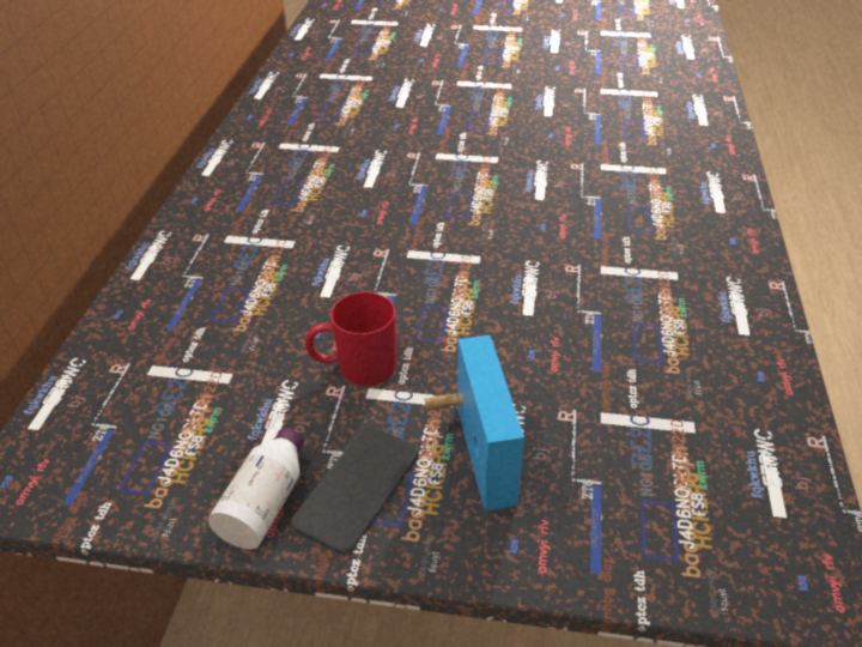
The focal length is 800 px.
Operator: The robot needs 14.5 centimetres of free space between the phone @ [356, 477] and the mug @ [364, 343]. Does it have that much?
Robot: No.
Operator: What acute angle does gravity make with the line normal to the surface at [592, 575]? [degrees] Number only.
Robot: 0
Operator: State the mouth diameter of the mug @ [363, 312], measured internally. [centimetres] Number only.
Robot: 7.1
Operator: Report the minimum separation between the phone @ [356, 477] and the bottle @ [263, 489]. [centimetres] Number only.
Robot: 1.5
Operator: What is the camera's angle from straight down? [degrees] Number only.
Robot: 48
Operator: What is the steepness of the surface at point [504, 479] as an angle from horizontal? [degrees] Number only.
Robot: 90
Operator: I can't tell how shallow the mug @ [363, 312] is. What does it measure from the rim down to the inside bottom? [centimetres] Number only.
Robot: 7.8
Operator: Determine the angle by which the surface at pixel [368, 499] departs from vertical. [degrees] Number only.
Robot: 90
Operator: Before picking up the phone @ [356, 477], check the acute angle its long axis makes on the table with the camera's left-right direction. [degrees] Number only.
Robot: 61
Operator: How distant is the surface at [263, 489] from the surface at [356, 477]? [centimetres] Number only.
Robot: 10.4
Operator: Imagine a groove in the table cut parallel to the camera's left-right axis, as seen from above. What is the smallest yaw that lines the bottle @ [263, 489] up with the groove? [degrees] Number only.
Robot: 71
